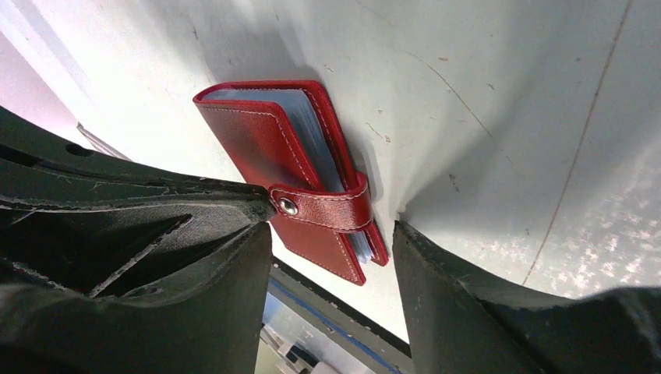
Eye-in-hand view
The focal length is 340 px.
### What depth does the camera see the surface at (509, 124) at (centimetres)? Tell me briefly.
The surface at (509, 124) sits about 8.5 cm away.

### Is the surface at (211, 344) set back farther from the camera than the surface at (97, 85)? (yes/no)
no

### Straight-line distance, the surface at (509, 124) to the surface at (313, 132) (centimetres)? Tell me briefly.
My estimate is 6.5 cm.

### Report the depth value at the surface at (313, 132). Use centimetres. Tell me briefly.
About 12.4 cm from the camera.

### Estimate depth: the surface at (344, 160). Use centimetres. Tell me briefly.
Close to 13.2 cm.

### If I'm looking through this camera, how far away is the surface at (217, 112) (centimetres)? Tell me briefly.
The depth is 14.8 cm.

